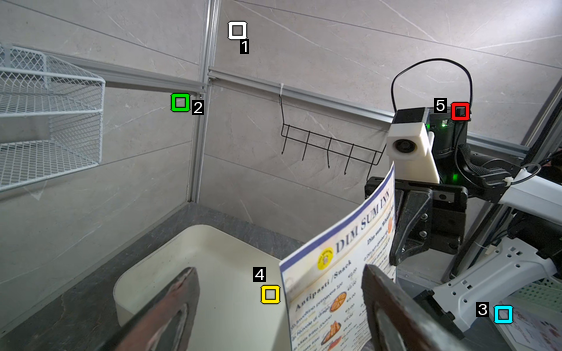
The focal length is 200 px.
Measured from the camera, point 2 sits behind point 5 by 36.5cm.
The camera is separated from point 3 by 65.0cm.
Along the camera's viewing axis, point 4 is 52.1cm out.
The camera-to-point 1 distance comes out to 65.0cm.
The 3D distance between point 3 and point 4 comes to 75.6cm.
